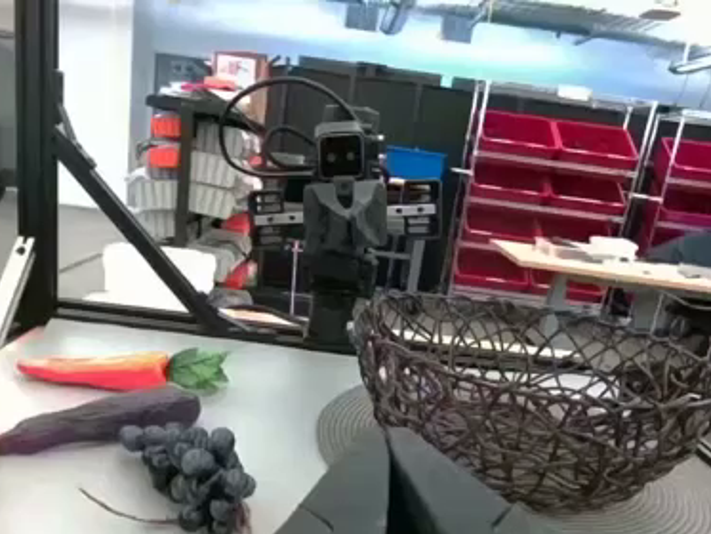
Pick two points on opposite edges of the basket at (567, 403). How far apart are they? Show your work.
True span: about 25.0 cm
Opposite edges: (359, 353), (694, 451)
Span in pixels = sqrt((694 - 359)^2 + (451 - 353)^2) = 349 px
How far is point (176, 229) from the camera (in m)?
2.665
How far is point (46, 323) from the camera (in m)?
0.743
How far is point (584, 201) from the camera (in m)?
4.053
